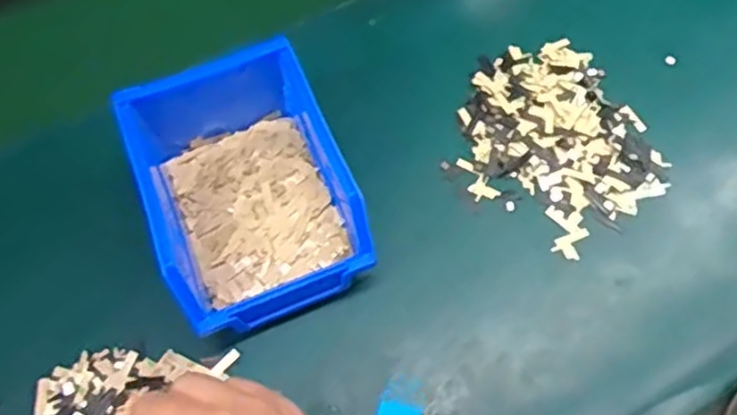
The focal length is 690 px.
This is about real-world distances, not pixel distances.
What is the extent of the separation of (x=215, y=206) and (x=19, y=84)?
24.4 centimetres

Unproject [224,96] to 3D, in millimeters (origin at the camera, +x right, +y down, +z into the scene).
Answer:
(-89, -69, 430)

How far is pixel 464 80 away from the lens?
484mm

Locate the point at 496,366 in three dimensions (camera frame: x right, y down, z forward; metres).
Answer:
(0.074, 0.092, 0.405)

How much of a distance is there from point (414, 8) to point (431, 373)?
267 mm

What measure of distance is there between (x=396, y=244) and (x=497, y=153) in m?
0.09

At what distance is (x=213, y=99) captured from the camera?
16.83 inches

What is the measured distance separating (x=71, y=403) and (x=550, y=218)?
300 mm

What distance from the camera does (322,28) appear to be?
20.01 inches

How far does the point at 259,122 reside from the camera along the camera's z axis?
0.46 meters

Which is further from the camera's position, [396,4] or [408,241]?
[396,4]

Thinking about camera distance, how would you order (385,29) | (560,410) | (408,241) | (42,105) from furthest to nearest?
(42,105), (385,29), (408,241), (560,410)

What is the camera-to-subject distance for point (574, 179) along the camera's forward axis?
0.45 meters

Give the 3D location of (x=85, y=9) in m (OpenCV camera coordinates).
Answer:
(-0.227, -0.158, 0.560)

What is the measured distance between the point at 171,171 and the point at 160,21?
0.20 metres

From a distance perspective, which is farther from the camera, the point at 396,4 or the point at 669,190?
the point at 396,4

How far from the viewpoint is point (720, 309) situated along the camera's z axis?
0.41 metres

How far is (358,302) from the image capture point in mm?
419

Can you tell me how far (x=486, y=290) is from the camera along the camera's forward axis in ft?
1.39

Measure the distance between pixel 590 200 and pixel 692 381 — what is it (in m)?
0.12

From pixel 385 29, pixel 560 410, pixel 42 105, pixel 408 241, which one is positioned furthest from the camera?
pixel 42 105

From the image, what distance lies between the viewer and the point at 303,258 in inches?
15.94
